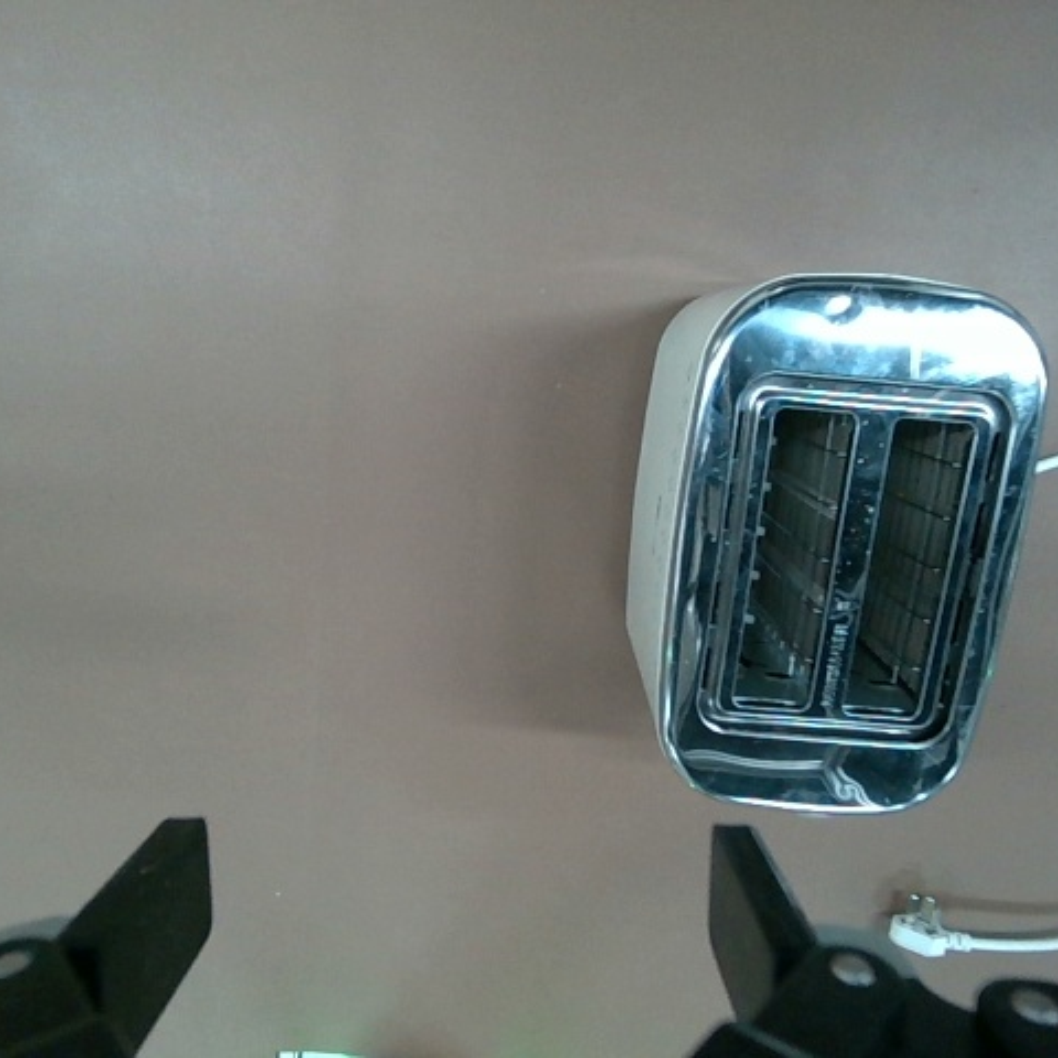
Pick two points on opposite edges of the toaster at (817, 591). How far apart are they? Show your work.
Physical size ≈ 24.2 cm
Endpoints: (786, 804), (865, 277)
Apparent size = √((865 − 786)² + (804 − 277)²) = 533 px
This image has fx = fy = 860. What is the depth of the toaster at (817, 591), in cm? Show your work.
Distance from the camera = focal length × physical size / apparent size = 860 × 24.2 / 533 = 39.0 cm
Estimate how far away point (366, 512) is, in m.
0.56
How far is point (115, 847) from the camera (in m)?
0.62
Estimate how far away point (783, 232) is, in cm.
52.0
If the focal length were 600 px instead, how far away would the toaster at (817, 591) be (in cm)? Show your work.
Distance from the camera = focal length × physical size / apparent size = 600 × 24.2 / 533 = 27.2 cm
